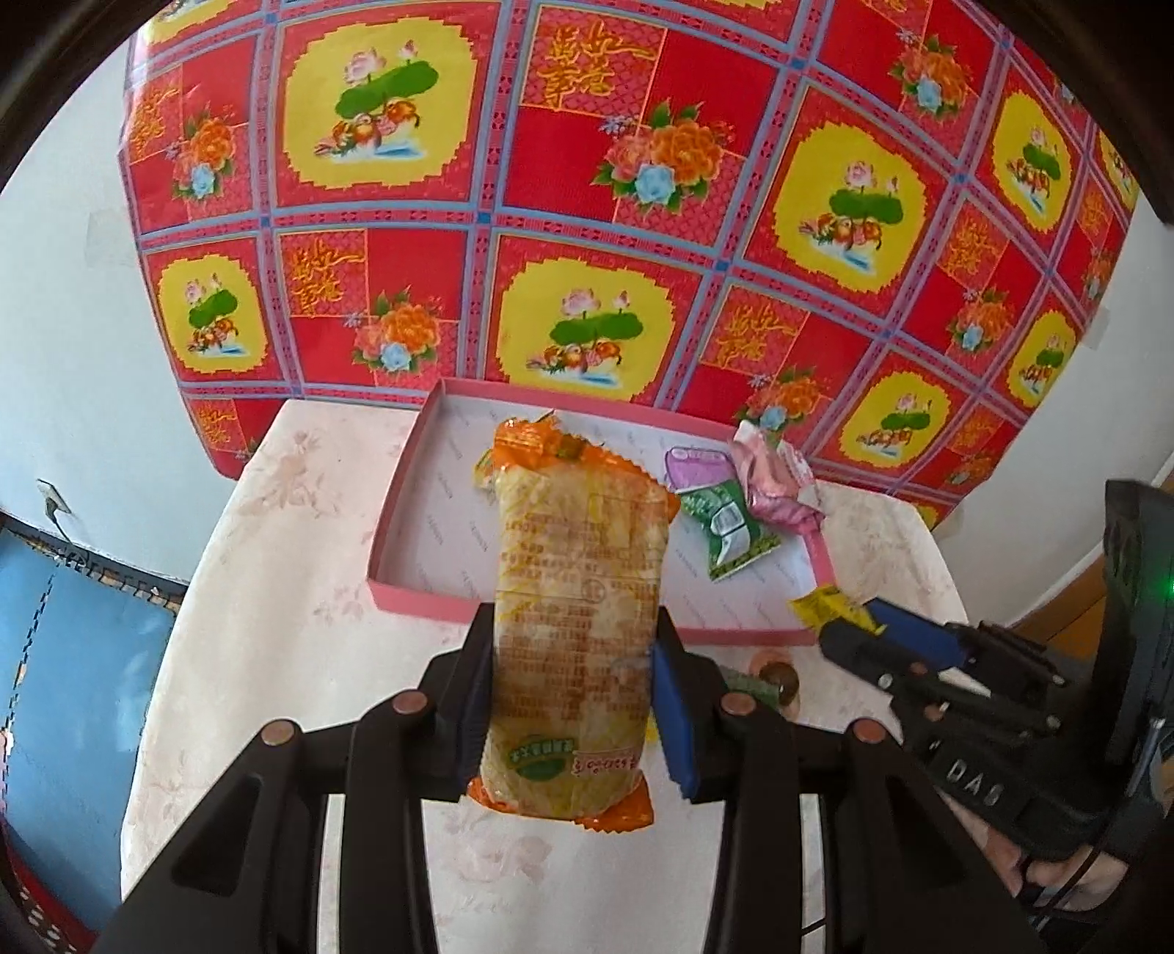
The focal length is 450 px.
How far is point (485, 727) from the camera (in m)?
0.089
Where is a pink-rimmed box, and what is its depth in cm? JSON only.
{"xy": [434, 551], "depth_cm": 25.3}
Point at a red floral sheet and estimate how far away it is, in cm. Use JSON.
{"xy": [845, 227], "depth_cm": 20.6}
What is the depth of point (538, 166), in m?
0.197
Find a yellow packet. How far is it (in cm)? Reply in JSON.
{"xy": [825, 604], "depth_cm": 16.5}
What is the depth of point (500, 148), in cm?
18.7
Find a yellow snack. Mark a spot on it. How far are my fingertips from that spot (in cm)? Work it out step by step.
Where the fingertips would meet: at (567, 617), depth ≈ 13.1 cm
Yellow snack: at (585, 518), depth ≈ 10.6 cm
Ahead = object depth − fingertip depth = 10.6 − 13.1 = -2.5 cm
Right of the fingertips ≈ 0.4 cm
Down from the fingertips ≈ -3.0 cm
Total distance = √(ahead² + right² + down²) = √((-2.5)² + 0.4² + (-3.0)²) = 3.9 cm
